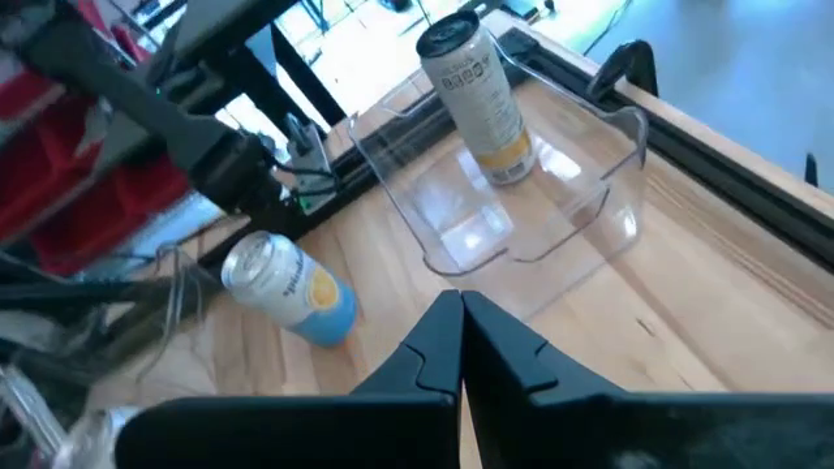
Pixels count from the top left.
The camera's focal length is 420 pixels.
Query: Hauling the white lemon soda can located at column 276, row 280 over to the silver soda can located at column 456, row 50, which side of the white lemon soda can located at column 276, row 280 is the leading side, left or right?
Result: Right
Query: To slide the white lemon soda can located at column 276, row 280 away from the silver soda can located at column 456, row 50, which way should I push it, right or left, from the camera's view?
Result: Left
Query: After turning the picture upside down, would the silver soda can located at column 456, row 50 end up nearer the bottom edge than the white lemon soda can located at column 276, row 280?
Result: Yes
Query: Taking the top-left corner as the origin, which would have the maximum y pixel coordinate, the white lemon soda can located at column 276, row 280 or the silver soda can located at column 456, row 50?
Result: The white lemon soda can
